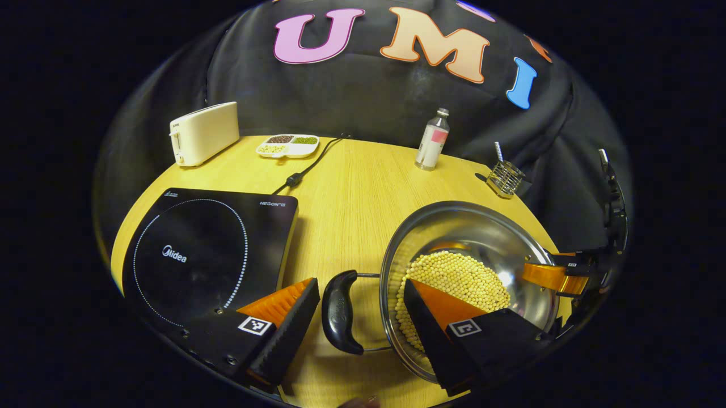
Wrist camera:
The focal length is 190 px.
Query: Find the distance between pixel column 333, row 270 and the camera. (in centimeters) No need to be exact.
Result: Roughly 20 cm.
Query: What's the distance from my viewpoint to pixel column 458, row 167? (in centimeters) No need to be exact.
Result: Somewhere near 52 cm.
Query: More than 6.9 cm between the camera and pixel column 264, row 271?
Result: yes
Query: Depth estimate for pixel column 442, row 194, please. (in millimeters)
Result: Approximately 370 mm.
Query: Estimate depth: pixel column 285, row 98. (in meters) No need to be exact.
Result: About 0.46 m.
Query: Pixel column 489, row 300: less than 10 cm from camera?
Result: no
